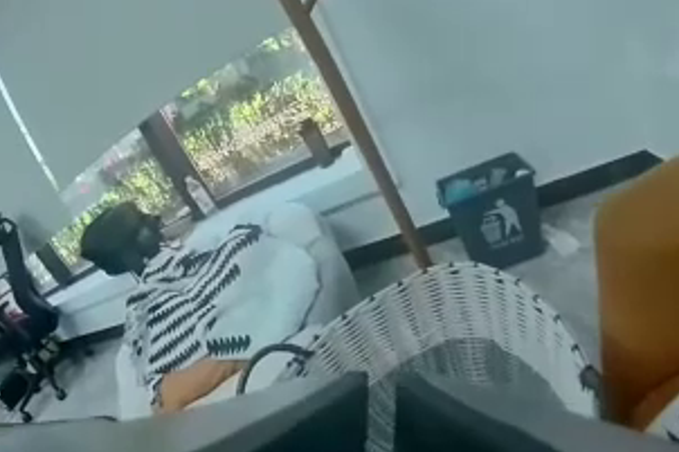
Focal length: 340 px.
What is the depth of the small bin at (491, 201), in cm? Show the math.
Real span ≈ 22.0 cm
Edges: (458, 229), (535, 198)
Apparent span = √((535 - 458)² + (229 - 198)²) = 83 px
Depth = focal length × real span / apparent span = 340 × 22.0 / 83 = 90.1 cm
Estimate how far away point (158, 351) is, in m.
0.838
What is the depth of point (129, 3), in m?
1.076
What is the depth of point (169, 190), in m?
1.581
